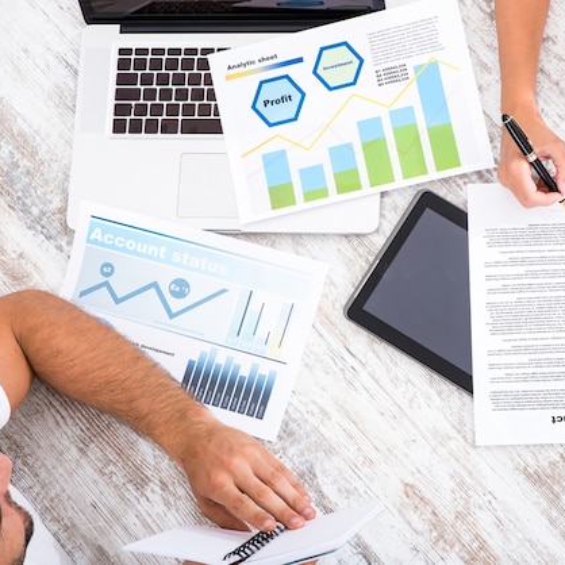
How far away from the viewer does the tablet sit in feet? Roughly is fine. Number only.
4
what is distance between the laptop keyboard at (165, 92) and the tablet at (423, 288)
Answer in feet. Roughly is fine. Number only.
1
